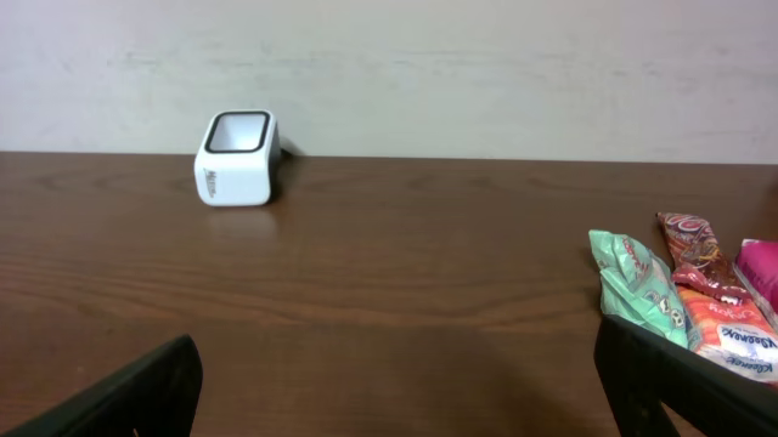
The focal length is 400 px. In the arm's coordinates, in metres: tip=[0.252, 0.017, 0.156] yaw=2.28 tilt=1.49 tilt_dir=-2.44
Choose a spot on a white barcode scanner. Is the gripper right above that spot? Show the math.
White barcode scanner: at (238, 155)
Where the gripper would land: below the picture
Error right in the picture ≈ -0.170 m
Error up in the picture ≈ 0.365 m
Picture right, in the arm's axes = (cos(yaw), sin(yaw)) = (cos(2.28), sin(2.28)) = (-0.651, 0.759)
Picture up, in the arm's axes = (-sin(yaw), cos(yaw)) = (-0.759, -0.651)
Move = error right × picture right + error up × picture up = -0.170 × (-0.651, 0.759) + 0.365 × (-0.759, -0.651) = (-0.166, -0.367) m
Goal = tip + move = (0.252, 0.017) + (-0.166, -0.367) = (0.086, -0.350) m
Length of the move = √((-0.166)² + (-0.367)²) = 0.403 m
Lined up (within 0.02 m)? 0.403 ≥ 0.02, so no
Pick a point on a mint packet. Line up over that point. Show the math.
Mint packet: at (641, 299)
Where the gripper would land: below the picture
Error right in the picture ≈ 0.187 m
Error up in the picture ≈ 0.155 m
Picture right, in the arm's axes = (cos(yaw), sin(yaw)) = (cos(2.28), sin(2.28)) = (-0.651, 0.759)
Picture up, in the arm's axes = (-sin(yaw), cos(yaw)) = (-0.759, -0.651)
Move = error right × picture right + error up × picture up = 0.187 × (-0.651, 0.759) + 0.155 × (-0.759, -0.651) = (-0.239, 0.041) m
Goal = tip + move = (0.252, 0.017) + (-0.239, 0.041) = (0.013, 0.058) m
Length of the move = √((-0.239)² + 0.041²) = 0.242 m
Lined up before moving (within 0.02 m)? 0.242 ≥ 0.02, so no
